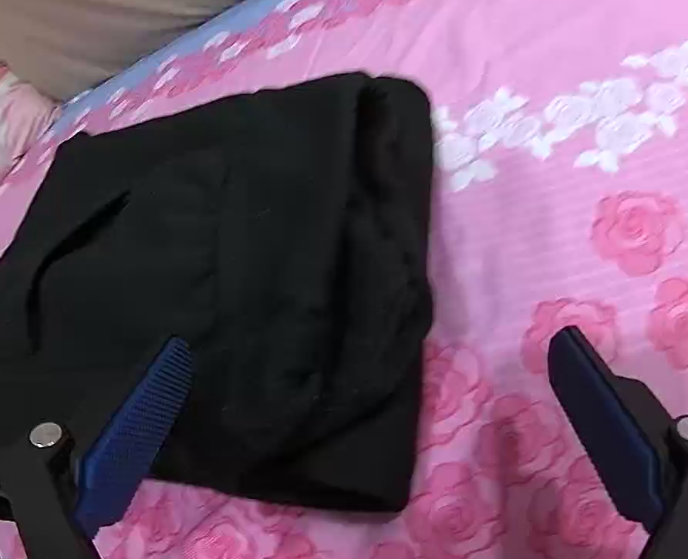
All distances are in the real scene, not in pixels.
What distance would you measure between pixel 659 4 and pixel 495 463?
27.7 cm

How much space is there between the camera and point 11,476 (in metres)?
0.062

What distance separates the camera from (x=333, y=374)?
144mm

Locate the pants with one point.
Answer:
(232, 253)

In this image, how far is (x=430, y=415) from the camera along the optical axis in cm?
15.9

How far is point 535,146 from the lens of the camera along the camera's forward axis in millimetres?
202

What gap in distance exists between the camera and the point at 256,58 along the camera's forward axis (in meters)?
0.409

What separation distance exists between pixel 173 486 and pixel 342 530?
8.3 centimetres

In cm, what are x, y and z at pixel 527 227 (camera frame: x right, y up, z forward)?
(7.5, 2.0, 18.2)

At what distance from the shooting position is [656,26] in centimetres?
20.0

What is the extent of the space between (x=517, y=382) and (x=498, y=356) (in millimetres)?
13

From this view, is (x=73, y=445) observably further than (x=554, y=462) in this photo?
No

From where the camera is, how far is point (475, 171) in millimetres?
210

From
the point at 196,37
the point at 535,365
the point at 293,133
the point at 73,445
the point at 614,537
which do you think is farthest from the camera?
the point at 196,37

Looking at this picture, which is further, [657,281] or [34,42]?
[34,42]

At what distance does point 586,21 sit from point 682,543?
0.286 metres

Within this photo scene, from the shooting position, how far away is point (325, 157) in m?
0.170

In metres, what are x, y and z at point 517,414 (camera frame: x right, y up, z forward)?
(0.056, -0.046, 0.144)
